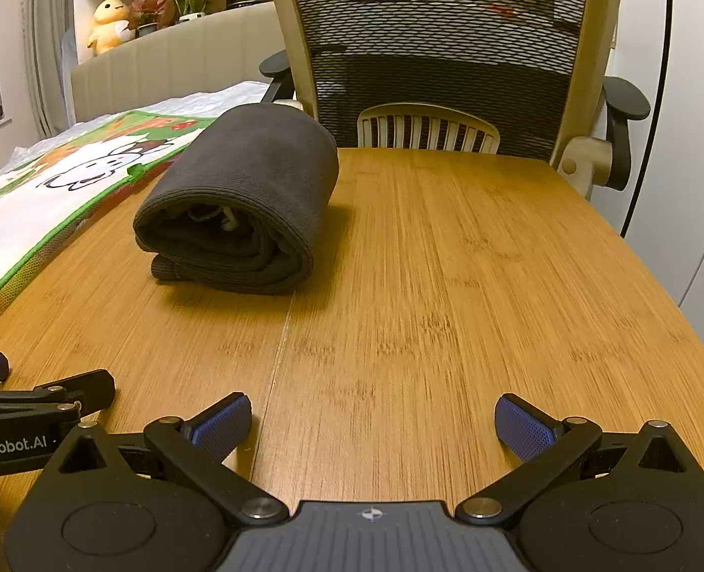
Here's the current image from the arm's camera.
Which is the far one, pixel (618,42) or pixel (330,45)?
Pixel (618,42).
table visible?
Yes.
